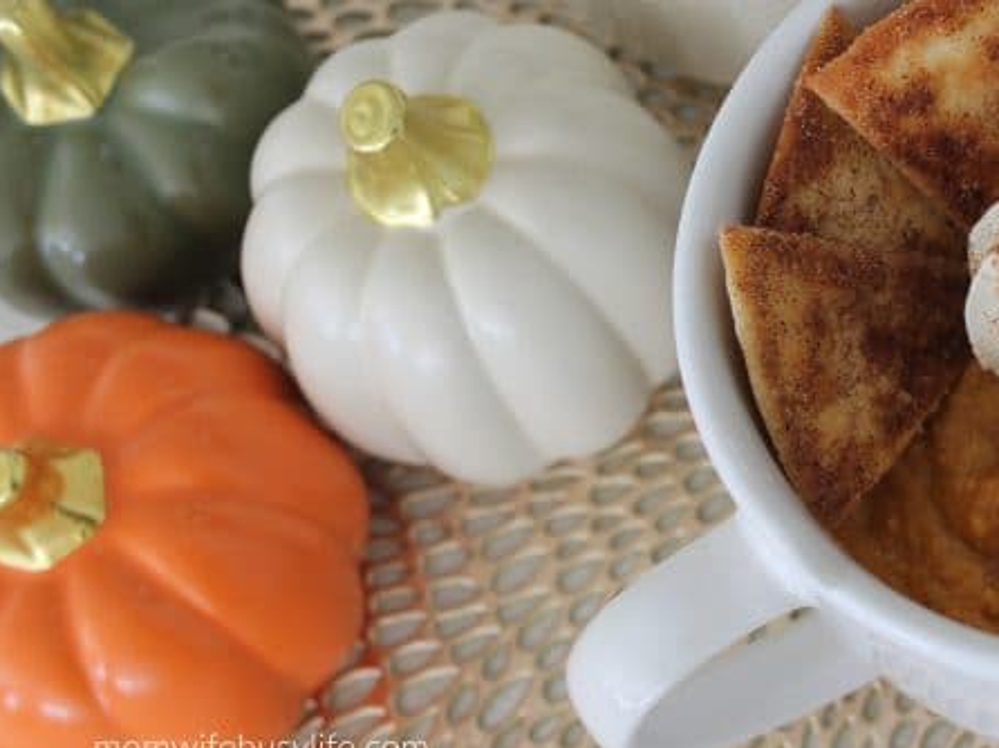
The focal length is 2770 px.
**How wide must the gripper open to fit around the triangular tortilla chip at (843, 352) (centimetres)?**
About 4 cm, judging by the image.

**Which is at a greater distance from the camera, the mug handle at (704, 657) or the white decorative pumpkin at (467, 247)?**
The farther one is the white decorative pumpkin.

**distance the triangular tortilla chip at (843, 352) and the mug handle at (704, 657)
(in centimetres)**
Roughly 5 cm in a straight line.

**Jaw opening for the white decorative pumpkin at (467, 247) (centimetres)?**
Just about 7 cm.

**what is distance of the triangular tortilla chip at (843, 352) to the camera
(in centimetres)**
40 cm from the camera.

